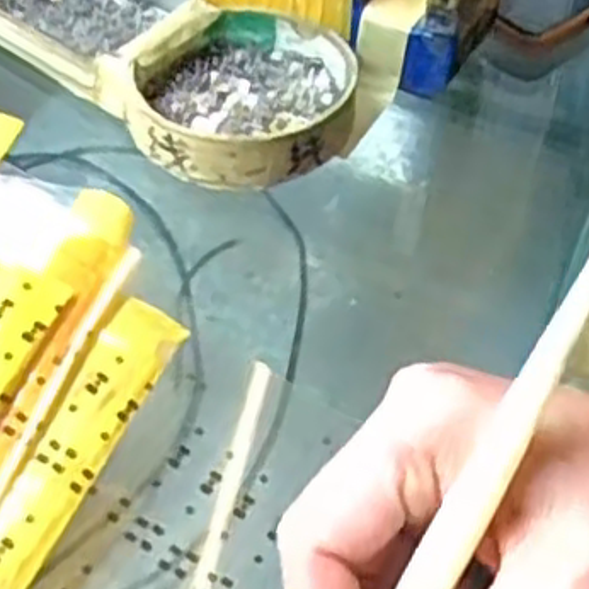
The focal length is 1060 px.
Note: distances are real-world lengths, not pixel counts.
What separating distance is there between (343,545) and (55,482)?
80 millimetres

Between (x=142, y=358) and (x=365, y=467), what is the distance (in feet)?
0.296

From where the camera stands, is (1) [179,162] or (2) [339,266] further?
(2) [339,266]

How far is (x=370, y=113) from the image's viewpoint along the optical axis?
1.309 feet

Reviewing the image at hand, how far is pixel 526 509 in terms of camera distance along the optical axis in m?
0.227

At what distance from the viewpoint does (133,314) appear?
0.309 metres

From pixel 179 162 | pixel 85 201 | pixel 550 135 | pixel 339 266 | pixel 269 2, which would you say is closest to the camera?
pixel 85 201

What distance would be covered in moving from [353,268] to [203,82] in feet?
0.615

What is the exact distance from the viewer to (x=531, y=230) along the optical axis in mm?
600

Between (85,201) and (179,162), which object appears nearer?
(85,201)

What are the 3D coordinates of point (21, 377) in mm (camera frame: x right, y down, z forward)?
(-71, 21, 280)

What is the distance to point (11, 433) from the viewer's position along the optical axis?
0.271m

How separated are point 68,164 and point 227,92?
23.5 centimetres

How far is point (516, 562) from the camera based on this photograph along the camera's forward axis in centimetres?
22.2

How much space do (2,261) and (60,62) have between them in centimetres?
13.0

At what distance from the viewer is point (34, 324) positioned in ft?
0.948

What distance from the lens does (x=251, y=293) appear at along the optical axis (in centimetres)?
56.4

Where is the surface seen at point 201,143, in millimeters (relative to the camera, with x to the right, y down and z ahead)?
(-32, -51, 359)

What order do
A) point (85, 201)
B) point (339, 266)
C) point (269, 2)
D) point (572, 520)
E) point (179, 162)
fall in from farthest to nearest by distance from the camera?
point (339, 266) → point (269, 2) → point (179, 162) → point (85, 201) → point (572, 520)

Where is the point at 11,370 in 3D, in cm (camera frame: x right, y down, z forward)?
(-7.3, 1.9, 28.0)

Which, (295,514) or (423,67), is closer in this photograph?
(295,514)

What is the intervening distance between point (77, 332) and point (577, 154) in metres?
0.424

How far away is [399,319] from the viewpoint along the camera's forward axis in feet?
1.880
